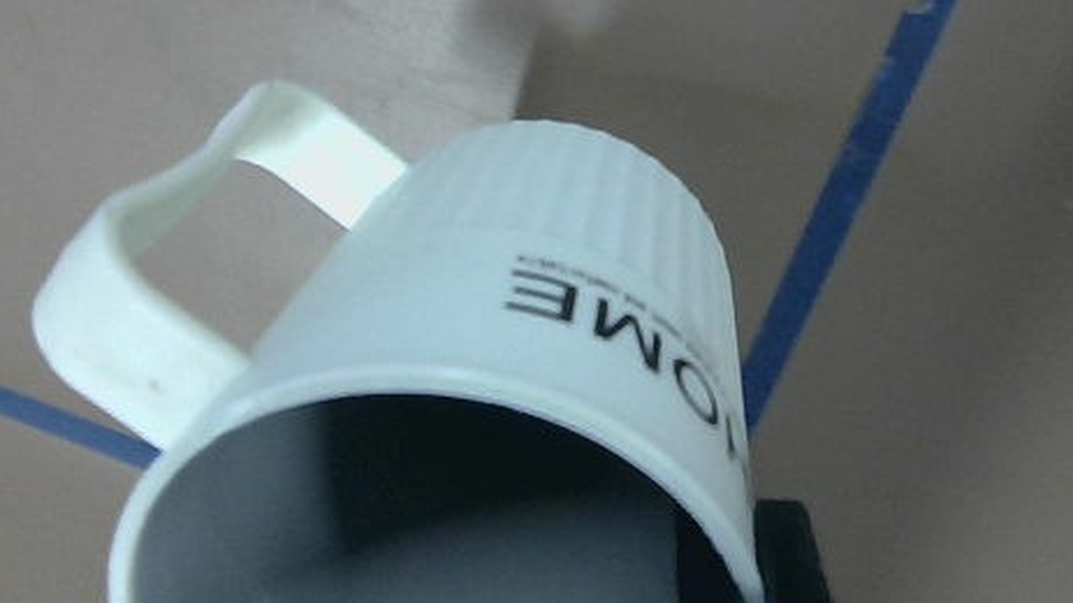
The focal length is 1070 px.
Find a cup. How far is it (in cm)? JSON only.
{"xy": [358, 564], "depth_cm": 17.7}
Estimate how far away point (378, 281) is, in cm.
13.7
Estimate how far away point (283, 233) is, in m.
0.28
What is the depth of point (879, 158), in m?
0.25
